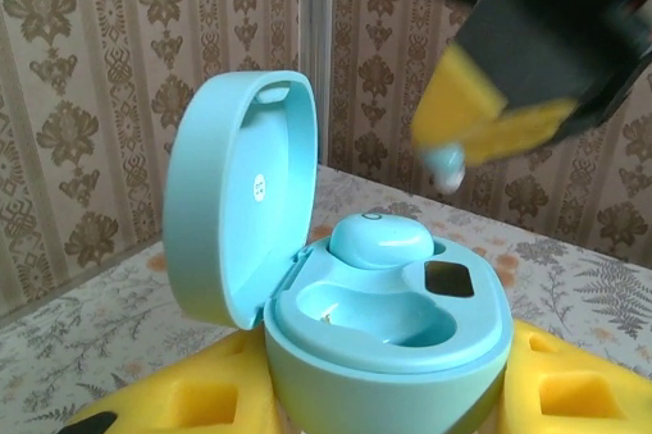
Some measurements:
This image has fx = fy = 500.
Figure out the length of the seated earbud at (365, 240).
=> about 2.1cm
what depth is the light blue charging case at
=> about 8.5cm
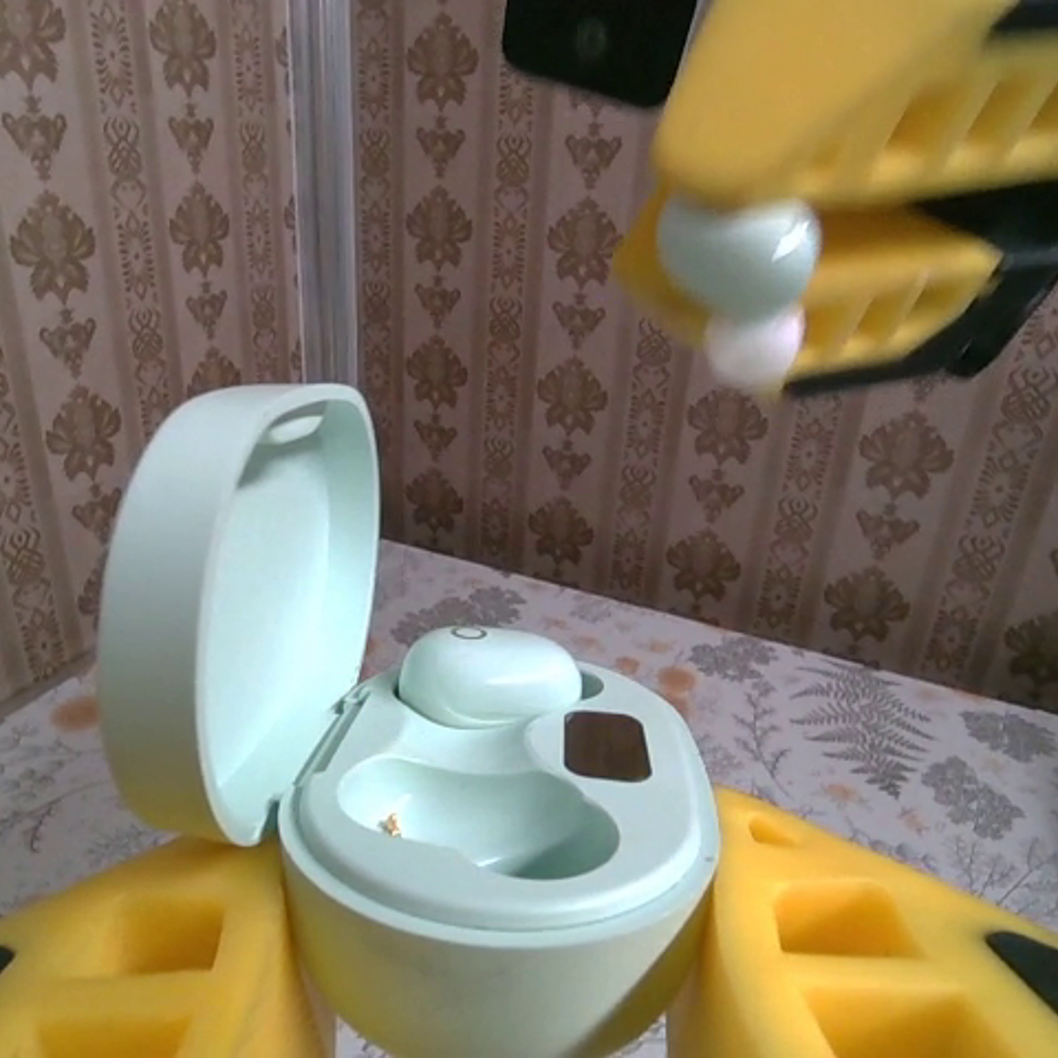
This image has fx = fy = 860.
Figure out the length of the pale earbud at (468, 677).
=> about 2.1cm
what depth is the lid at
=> about 8.8cm
